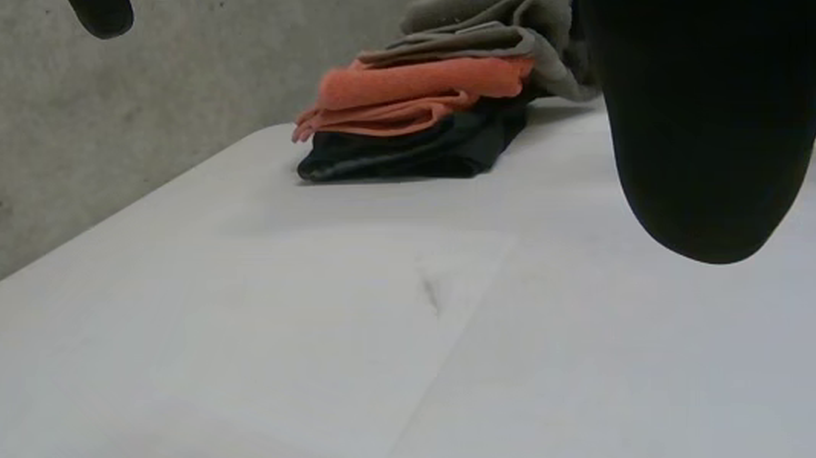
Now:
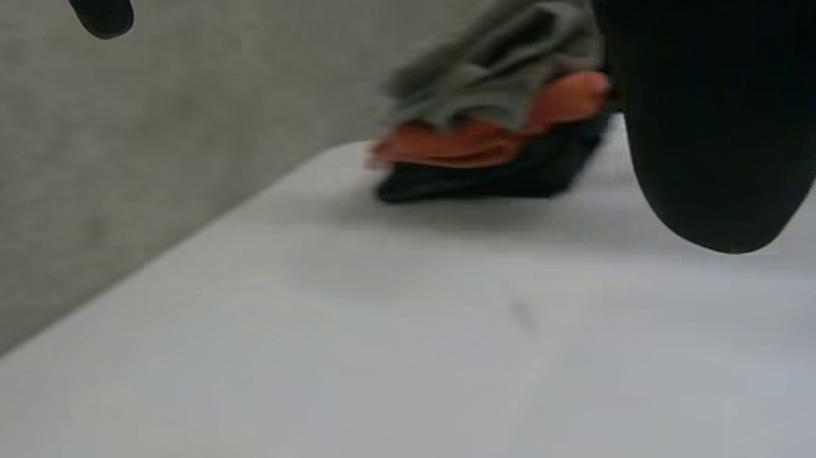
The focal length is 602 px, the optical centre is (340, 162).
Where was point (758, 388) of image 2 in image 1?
[655, 353]
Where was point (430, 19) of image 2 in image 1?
[366, 3]
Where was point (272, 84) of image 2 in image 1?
[200, 62]
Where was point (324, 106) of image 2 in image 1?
[255, 86]
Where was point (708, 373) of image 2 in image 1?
[610, 340]
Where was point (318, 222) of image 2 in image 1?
[241, 201]
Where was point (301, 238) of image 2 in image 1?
[222, 218]
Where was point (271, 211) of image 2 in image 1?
[194, 191]
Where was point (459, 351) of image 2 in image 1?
[370, 326]
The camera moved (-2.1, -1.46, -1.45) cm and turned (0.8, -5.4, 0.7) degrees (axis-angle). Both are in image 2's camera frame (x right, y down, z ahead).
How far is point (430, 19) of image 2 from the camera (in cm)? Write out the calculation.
Match in image 1: (366, 3)
Lens distortion: small
Without the rotation = (366, 3) rotated by (-0.8, 5.4, -0.7) degrees = (421, 10)
Shift in x = 421 − 430 = -9 px, too small to triangulate
Depth ≈ 129.8 cm
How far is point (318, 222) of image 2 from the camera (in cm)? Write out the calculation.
Match in image 1: (241, 201)
Lens distortion: small
Without the rotation = (241, 201) rotated by (-0.8, 5.4, -0.7) degrees = (299, 210)
Shift in x = 299 − 318 = -19 px
Pixels from centre = 299 − 340 = -41 px
Depth = (focal length × move right − pixels from centre × move ahead) / shift = (602 × (-2.1) − (-41) × (-1.45)) / (-19) = (-1264.2 − 59.45) / (-19) = -1323.65 / (-19) = 69.7 cm
